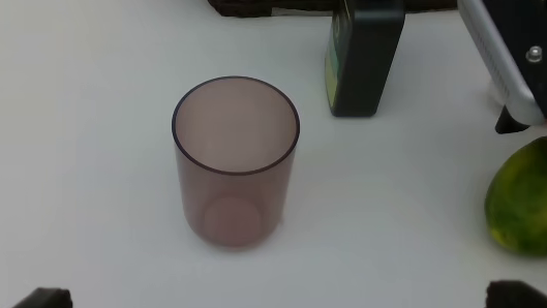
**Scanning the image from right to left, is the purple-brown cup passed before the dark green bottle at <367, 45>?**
No.

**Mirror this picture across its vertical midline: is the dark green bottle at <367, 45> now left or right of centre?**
Left.

